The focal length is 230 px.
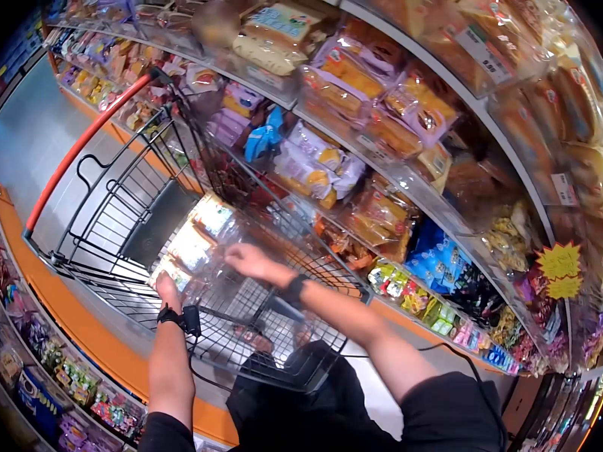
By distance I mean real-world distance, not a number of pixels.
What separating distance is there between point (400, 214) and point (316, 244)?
1.173 ft

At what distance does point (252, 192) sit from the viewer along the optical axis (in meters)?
0.861

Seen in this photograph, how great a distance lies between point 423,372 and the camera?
0.708 ft

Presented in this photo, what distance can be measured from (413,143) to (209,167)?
0.681 m

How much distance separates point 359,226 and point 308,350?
448 millimetres

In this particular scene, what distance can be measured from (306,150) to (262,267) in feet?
1.113

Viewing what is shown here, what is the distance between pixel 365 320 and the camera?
1.100ft

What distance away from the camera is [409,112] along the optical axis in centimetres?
32.7

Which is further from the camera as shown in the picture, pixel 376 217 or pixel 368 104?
pixel 376 217

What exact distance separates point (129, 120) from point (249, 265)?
937 millimetres

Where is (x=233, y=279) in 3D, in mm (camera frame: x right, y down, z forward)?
(-261, 204, 846)

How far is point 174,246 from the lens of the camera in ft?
2.206

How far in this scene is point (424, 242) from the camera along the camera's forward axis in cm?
62.9

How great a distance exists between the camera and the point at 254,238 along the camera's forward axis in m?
0.928

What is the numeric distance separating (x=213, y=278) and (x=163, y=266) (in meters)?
0.207

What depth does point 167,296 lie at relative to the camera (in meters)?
0.446

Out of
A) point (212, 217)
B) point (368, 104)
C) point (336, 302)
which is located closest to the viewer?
point (368, 104)

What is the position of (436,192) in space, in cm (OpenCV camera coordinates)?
(32.0, -8.0, 47.9)

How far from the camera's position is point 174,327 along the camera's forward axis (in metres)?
0.377

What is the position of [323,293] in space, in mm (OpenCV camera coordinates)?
(37, 114, 383)

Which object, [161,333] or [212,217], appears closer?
[161,333]

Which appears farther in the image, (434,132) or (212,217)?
(212,217)

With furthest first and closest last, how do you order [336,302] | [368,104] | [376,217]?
[376,217]
[336,302]
[368,104]
